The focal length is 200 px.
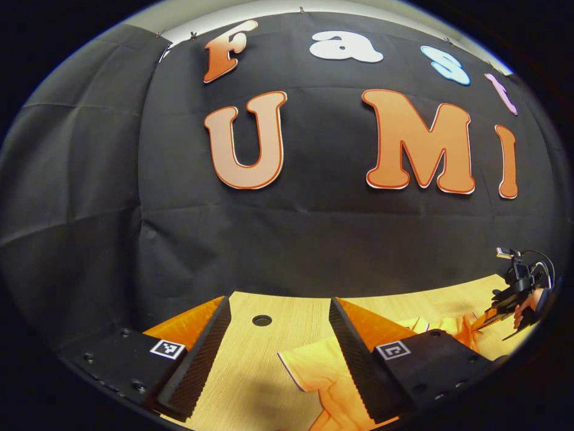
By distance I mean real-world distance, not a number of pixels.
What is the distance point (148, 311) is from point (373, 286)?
81.3 centimetres

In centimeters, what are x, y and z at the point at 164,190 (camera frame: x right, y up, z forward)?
(-40.0, 9.3, 54.3)

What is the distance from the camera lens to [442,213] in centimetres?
44.8

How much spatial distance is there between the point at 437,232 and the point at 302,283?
0.47 m

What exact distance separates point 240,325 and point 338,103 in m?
0.75

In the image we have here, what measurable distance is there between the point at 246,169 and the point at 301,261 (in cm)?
34.6

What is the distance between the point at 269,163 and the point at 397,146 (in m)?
0.35

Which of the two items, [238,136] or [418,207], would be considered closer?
[418,207]

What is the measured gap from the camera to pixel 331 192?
0.50m

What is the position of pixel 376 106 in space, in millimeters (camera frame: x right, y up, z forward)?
(244, 336, 412)

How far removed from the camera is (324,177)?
499 mm

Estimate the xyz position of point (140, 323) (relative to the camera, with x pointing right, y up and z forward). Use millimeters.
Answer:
(-546, -462, 468)

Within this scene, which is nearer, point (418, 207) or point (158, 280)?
point (418, 207)

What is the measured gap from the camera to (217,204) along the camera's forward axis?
23.35 inches

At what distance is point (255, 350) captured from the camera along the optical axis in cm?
35.7

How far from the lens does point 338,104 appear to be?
0.44m

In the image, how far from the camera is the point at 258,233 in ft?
1.91

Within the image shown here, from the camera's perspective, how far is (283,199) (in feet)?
1.76

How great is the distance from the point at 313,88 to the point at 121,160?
2.125ft

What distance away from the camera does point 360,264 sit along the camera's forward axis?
1.760 ft
